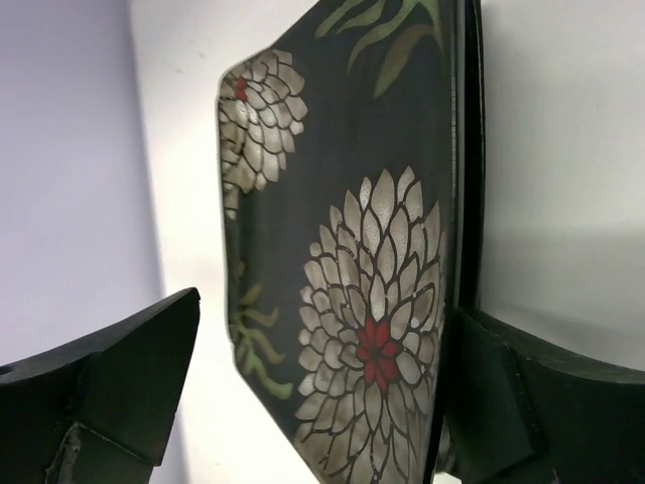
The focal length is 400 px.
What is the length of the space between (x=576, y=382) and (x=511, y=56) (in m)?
0.134

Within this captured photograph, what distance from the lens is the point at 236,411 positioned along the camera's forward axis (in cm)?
36.2

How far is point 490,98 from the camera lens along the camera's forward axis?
0.160 metres

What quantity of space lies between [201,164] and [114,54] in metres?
0.262

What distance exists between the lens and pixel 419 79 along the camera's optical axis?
0.457 feet

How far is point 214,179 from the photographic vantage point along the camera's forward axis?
349 millimetres

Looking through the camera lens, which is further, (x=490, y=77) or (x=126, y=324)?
(x=490, y=77)

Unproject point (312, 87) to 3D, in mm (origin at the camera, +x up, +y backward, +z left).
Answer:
(75, -190, 6)

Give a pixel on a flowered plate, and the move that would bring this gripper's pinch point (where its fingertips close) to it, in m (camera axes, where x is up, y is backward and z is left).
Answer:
[373,282], offset (0.003, -0.017, -0.026)

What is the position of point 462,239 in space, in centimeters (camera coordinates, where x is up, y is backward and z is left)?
(0.2, -13.2, -4.6)

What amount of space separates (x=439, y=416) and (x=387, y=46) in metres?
0.134

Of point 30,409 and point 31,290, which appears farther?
point 31,290

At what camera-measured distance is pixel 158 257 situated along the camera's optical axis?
0.533 metres

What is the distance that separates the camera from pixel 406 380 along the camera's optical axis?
150 millimetres

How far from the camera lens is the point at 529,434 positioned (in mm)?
74

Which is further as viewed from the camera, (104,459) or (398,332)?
(398,332)

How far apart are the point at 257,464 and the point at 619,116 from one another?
350 millimetres

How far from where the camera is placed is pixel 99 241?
489 mm
